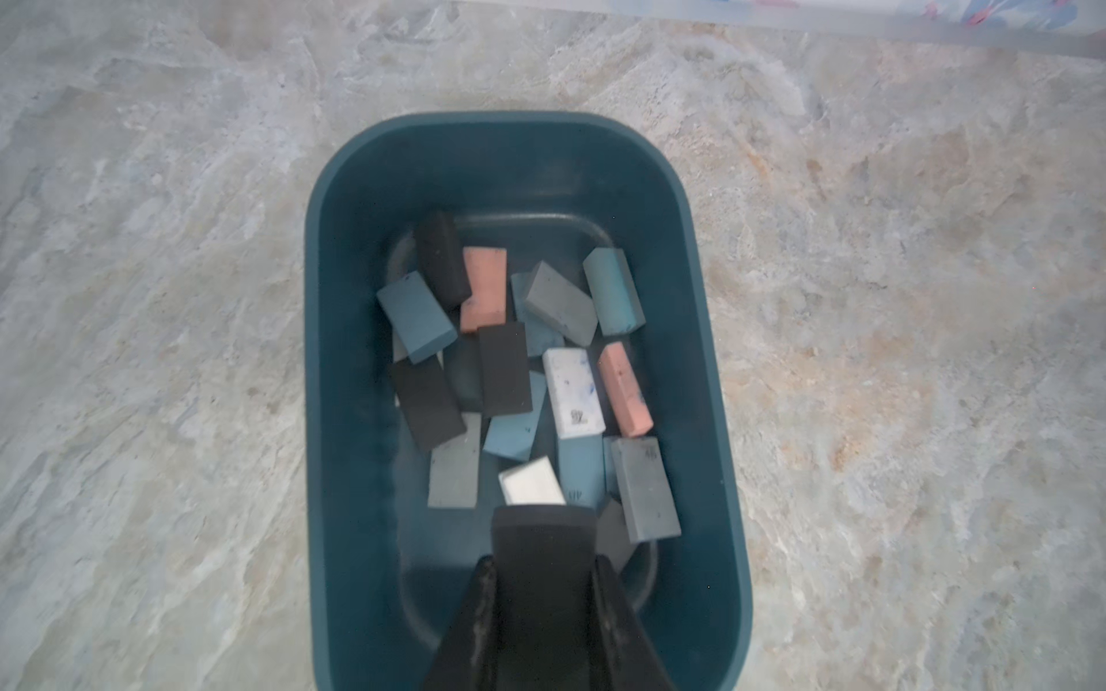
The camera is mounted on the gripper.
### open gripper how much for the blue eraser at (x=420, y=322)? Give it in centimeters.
Around 2.4 cm across.

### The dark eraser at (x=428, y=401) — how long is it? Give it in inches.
Maybe 1.6 in.

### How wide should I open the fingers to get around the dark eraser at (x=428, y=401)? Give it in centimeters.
2.5 cm wide.

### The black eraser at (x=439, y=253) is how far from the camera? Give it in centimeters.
It's 20.4 cm away.

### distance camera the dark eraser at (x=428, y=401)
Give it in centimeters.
It's 19.0 cm away.

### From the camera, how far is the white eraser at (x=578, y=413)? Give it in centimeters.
It's roughly 19.7 cm from the lens.

